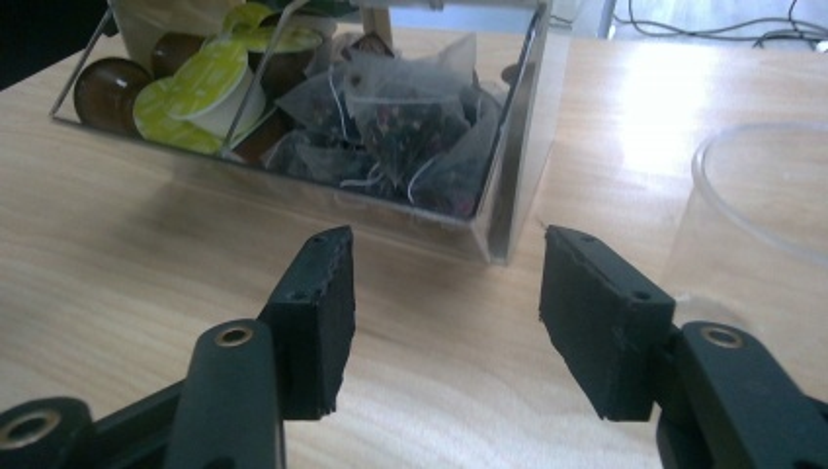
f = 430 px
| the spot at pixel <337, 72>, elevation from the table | 3.2 inches |
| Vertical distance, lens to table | 7.5 inches |
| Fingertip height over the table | 4.0 inches |
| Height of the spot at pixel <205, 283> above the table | 0.0 inches |
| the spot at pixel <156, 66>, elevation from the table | 3.2 inches |
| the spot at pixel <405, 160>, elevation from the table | 2.8 inches |
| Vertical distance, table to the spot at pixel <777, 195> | 2.7 inches |
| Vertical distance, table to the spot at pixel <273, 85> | 3.2 inches |
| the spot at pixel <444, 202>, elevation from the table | 2.4 inches |
